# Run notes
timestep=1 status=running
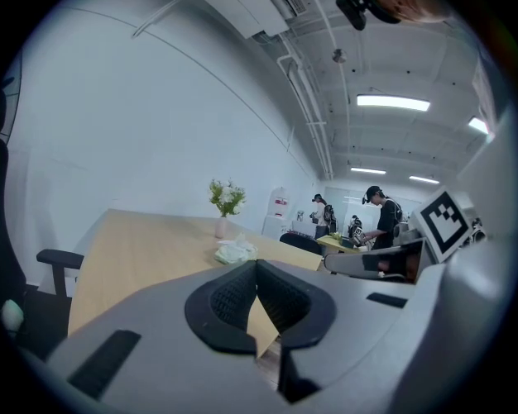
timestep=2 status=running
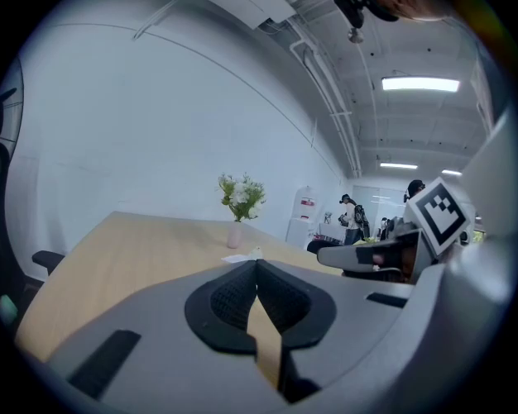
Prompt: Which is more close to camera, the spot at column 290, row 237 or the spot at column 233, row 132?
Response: The spot at column 233, row 132.

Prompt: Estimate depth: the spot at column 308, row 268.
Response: 0.47 meters.

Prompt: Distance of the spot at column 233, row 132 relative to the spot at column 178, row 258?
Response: 0.98 meters.

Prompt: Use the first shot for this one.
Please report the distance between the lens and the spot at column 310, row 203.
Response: 4.00 meters.

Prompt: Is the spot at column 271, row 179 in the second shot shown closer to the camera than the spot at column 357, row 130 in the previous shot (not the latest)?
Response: Yes.

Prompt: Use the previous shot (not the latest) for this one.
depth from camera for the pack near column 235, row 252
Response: 0.41 meters.

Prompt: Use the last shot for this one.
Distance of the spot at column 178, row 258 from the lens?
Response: 0.35 meters.

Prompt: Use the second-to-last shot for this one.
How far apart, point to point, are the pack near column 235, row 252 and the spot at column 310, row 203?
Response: 4.03 meters.

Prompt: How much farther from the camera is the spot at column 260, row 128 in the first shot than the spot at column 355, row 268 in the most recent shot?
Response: 1.33 meters.

